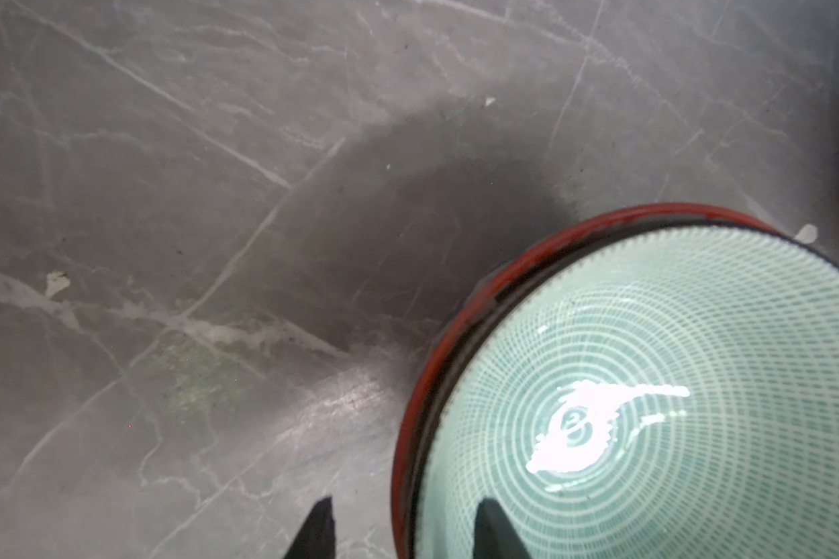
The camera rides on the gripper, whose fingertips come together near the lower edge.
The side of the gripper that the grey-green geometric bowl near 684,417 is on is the right.
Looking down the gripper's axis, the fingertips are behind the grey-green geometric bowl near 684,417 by 32 millimetres.
